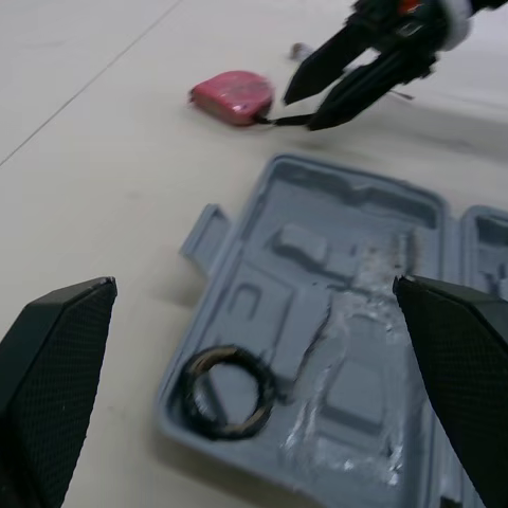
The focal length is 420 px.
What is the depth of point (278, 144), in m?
0.339
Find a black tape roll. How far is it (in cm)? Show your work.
Position in the image: (233, 355)
Endpoints: (181, 392), (275, 392)
Size in pixels = 275 - 181 = 94 px
True size ~ 4.3 cm
Depth = focal length * true size / size in pixels = 420 * 4.3 / 94 = 19.2 cm
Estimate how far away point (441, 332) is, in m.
0.082
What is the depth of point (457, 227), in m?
0.262
